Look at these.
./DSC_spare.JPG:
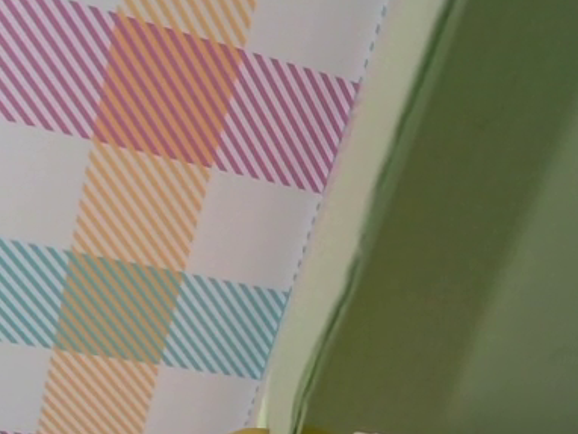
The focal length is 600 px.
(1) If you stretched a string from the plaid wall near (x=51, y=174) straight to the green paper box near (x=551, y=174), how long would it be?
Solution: Around 0.383 m, point to point.
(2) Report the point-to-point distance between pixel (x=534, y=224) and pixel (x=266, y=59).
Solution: Close to 0.339 m.
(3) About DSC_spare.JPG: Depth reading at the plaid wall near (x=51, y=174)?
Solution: Approximately 0.419 m.
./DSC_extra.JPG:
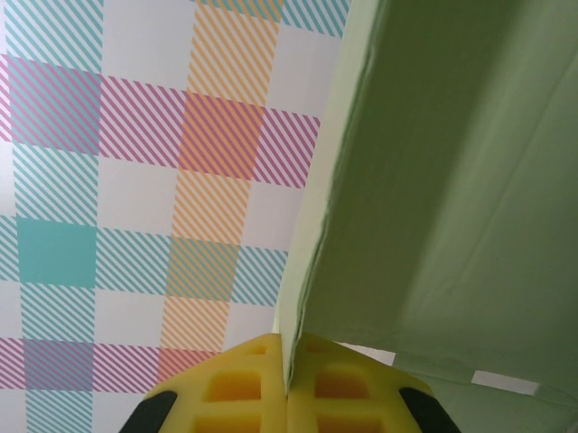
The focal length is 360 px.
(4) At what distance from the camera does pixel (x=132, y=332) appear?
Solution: The depth is 0.487 m.
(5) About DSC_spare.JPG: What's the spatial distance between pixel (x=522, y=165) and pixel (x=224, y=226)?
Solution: Roughly 0.367 m.
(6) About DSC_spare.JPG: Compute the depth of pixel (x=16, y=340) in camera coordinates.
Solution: It's about 0.458 m away.
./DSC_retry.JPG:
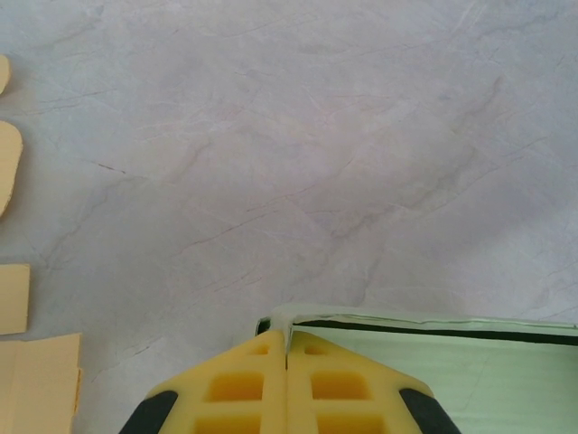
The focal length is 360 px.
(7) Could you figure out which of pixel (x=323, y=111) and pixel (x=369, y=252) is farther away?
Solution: Pixel (x=323, y=111), by depth.
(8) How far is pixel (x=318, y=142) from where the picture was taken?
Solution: Maybe 0.264 m.
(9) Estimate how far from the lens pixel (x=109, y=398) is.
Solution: I'd estimate 0.181 m.
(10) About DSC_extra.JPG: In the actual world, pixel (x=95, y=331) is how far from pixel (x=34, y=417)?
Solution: Close to 0.185 m.
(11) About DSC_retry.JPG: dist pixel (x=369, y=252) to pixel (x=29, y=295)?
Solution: roughly 0.202 m
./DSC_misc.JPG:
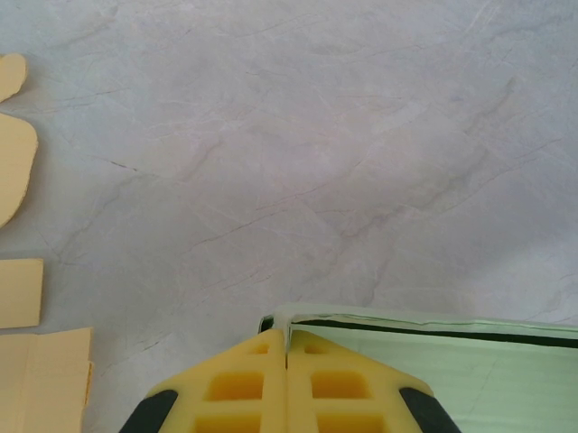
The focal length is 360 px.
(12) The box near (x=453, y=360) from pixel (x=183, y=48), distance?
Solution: ~0.272 m
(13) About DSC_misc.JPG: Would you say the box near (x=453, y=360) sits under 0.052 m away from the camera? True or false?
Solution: False.
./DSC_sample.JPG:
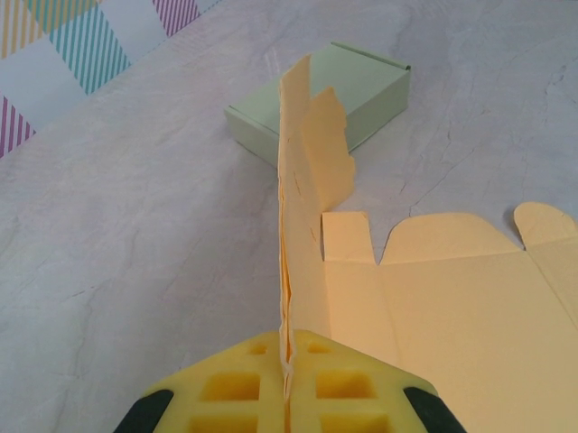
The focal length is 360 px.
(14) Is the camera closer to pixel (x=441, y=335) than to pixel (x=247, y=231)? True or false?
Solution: True.
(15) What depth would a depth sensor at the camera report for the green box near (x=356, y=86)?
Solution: 0.327 m.
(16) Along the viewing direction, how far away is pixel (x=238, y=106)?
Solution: Maybe 0.338 m.
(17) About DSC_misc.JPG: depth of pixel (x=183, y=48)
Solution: Roughly 0.272 m.
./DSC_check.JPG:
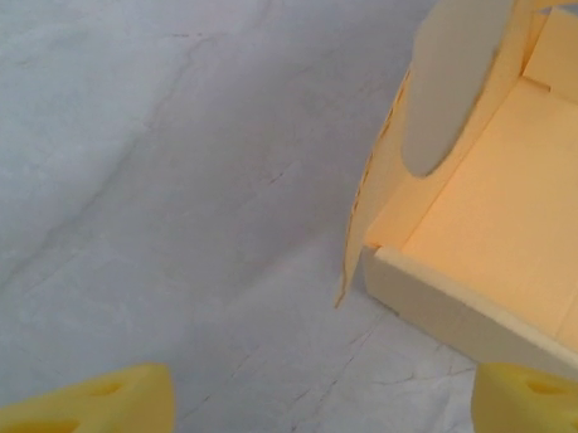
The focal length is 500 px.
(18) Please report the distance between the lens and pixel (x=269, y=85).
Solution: About 0.265 m from the camera.
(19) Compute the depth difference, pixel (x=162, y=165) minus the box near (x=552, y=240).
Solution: About 0.038 m.
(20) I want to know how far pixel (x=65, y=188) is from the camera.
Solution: It's 0.247 m away.
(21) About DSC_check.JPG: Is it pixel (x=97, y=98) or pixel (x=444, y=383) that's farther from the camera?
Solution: Pixel (x=97, y=98) is the more distant one.
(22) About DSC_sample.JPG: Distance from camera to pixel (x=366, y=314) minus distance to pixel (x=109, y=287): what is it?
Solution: Looks like -0.052 m.
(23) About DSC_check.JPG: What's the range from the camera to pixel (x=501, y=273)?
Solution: 0.205 m from the camera.
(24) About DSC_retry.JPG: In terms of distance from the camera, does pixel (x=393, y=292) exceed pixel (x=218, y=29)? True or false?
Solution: False.
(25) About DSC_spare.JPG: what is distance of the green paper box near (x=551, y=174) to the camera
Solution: 0.102 m, roughly.
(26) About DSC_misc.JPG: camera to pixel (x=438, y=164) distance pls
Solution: I'd say 0.276 m.
